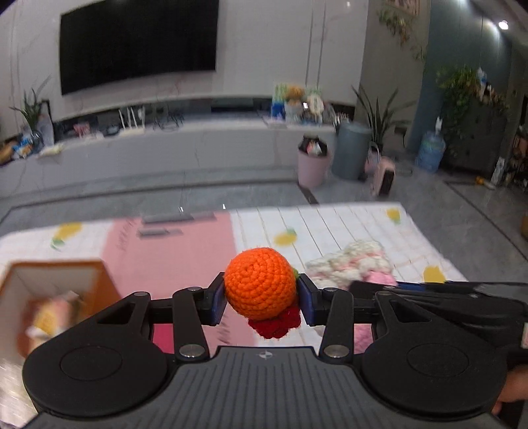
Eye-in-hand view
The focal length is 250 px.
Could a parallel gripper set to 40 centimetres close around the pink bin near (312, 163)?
Yep
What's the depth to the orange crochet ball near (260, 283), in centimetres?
11.4 centimetres
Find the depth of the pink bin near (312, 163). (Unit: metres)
1.420 metres
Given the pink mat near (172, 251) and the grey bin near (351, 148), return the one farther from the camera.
The grey bin
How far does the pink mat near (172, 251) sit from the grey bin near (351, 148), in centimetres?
148.1 centimetres
